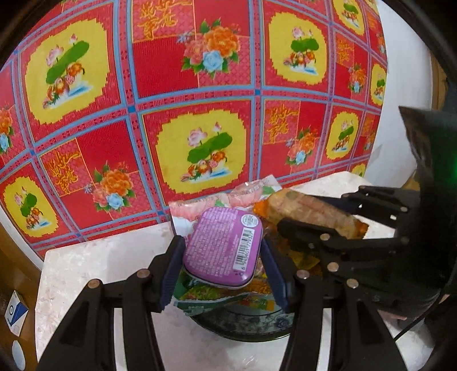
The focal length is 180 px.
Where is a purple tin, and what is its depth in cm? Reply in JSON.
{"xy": [222, 249], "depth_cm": 10.5}
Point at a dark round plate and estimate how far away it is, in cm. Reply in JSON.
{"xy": [238, 322], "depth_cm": 11.9}
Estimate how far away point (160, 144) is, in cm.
18.4
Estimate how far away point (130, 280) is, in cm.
6.7
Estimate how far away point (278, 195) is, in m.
0.16
